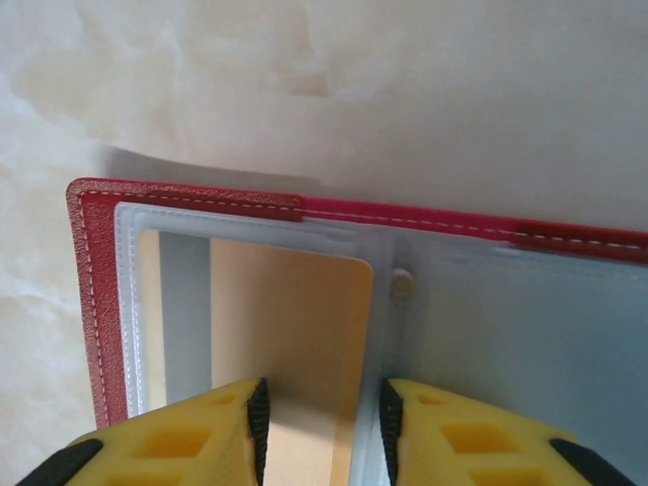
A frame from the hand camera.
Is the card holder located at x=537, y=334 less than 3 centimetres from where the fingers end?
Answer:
Nope.
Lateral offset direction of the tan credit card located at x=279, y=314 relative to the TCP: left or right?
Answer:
Left.
